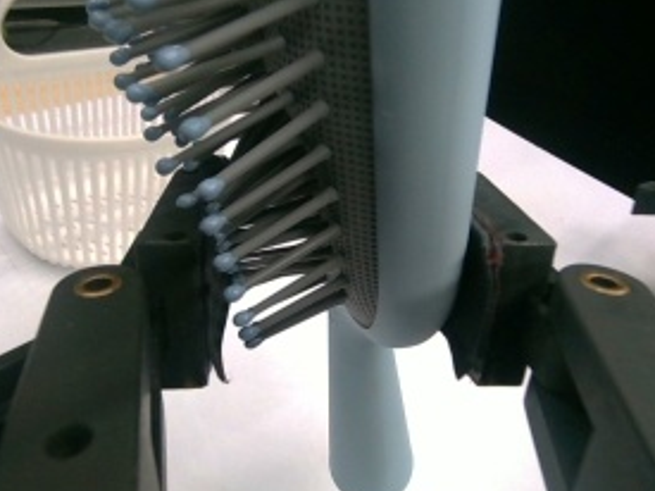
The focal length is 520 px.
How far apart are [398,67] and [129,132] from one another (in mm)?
312

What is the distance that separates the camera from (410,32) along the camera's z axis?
64mm

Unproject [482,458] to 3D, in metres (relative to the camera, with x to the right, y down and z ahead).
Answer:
(0.080, 0.110, 0.274)

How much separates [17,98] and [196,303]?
0.861ft

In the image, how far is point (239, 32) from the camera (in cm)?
7.0

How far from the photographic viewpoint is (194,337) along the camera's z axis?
0.085m

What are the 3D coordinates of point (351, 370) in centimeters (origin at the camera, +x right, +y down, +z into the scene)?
(0.6, 3.0, 12.5)

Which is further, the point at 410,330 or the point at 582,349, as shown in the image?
the point at 410,330

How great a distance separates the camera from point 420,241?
82 mm

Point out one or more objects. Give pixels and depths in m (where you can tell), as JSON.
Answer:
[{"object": "handle", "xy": [365, 425]}, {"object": "lowest bristles", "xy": [253, 127], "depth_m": 0.081}]

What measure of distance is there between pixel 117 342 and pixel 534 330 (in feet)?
0.212

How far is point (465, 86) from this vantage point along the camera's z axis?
7.0 cm

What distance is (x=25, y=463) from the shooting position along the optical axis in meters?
0.049

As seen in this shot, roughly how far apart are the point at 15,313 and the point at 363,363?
22.2 centimetres

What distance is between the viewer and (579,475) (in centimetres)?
6.9

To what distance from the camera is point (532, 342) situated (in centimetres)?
8.8

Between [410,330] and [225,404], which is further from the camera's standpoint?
[225,404]

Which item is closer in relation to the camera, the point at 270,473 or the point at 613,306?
the point at 613,306
